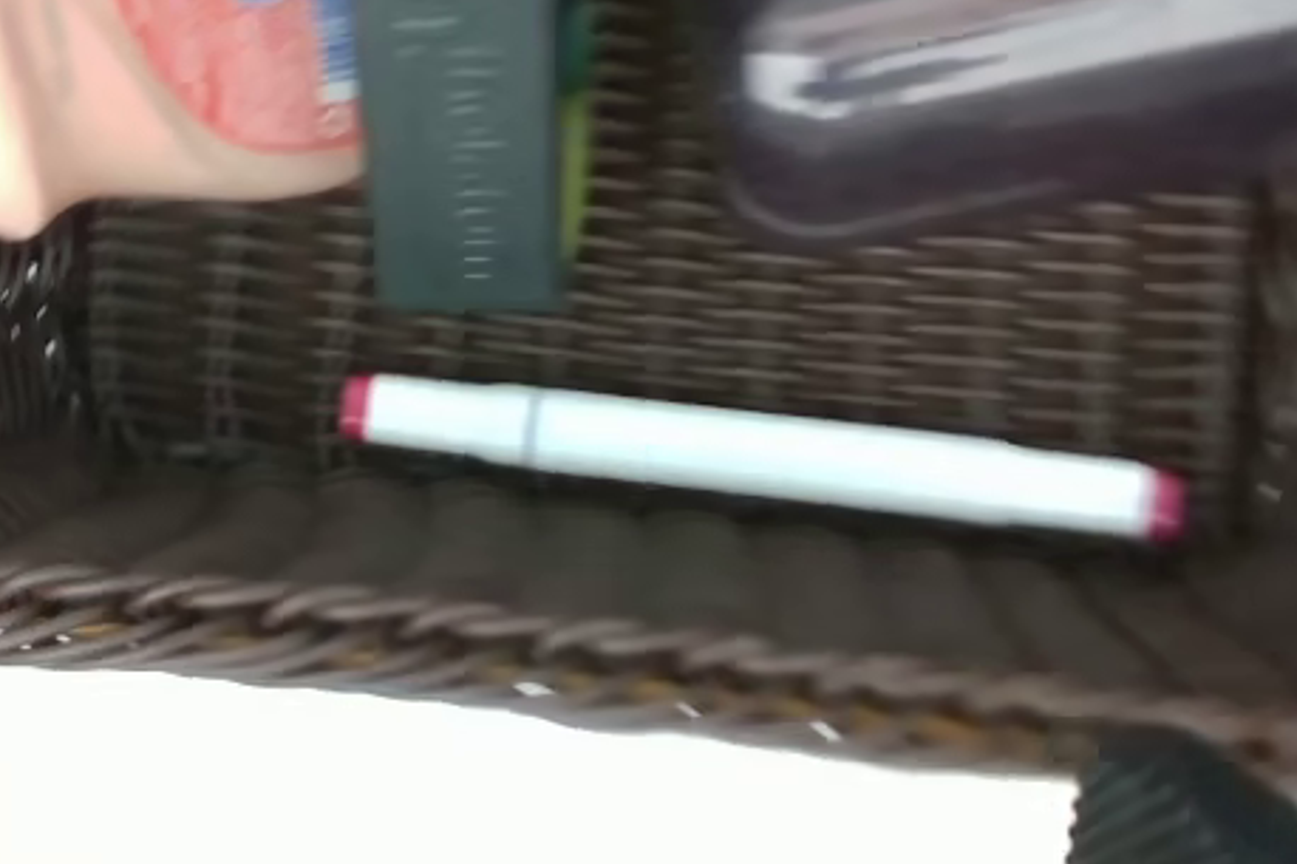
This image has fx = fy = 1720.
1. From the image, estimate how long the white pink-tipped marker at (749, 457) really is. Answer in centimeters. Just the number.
15.8
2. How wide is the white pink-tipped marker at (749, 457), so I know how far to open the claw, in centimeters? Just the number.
1.5
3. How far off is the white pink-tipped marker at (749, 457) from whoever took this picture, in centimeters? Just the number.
32.2
